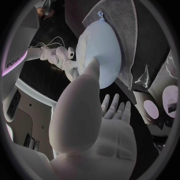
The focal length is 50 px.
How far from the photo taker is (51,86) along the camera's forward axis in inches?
46.64

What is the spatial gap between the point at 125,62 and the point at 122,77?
100 mm

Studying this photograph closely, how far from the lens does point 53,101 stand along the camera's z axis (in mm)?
1475

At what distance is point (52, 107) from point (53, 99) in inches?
10.23

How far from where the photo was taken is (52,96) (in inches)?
56.13

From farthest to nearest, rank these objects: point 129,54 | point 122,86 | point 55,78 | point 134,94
point 55,78
point 122,86
point 134,94
point 129,54

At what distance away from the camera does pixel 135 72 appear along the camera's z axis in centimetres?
13.8

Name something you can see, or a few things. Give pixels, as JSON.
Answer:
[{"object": "cloth", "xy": [122, 22]}, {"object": "balloon", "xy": [101, 45]}]

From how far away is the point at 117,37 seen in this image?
111 millimetres

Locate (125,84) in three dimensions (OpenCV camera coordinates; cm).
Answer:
(20.0, -2.4, 25.6)

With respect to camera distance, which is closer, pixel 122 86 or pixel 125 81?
pixel 125 81

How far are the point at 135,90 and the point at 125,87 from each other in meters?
0.094

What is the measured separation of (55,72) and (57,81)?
21.3 cm

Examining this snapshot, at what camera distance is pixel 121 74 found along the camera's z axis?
235 mm

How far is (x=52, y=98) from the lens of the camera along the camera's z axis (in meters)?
1.473

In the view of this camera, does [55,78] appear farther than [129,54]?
Yes

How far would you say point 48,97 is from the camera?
1.366 metres

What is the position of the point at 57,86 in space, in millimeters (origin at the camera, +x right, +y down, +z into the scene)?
(-924, -85, 1267)
